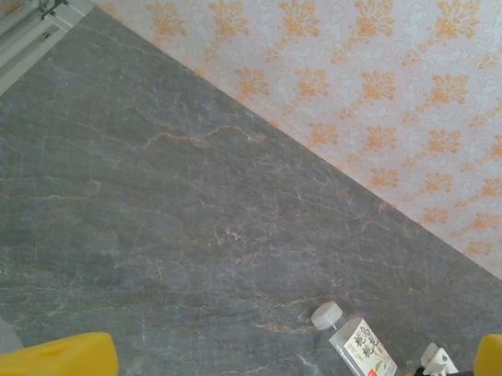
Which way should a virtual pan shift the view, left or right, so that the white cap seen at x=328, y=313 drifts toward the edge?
Left.
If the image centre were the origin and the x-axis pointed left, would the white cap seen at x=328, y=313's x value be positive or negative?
Negative.
